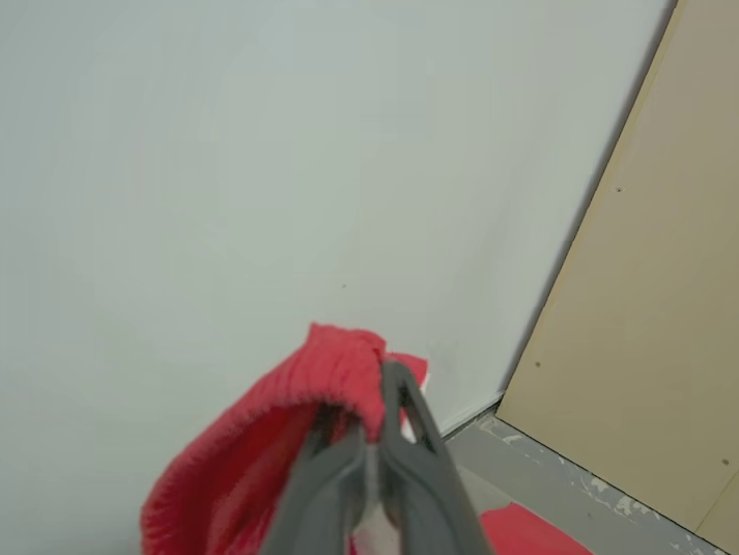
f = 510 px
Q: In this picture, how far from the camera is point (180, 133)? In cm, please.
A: about 41.1 centimetres
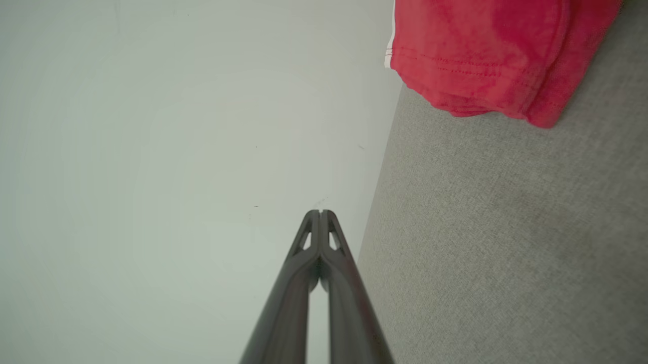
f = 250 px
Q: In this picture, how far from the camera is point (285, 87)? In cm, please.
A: about 41.7 centimetres
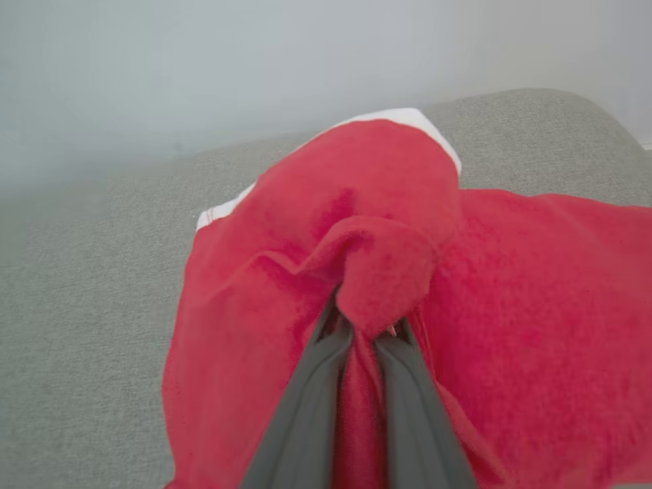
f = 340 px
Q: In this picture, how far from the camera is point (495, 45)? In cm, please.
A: about 38.1 centimetres
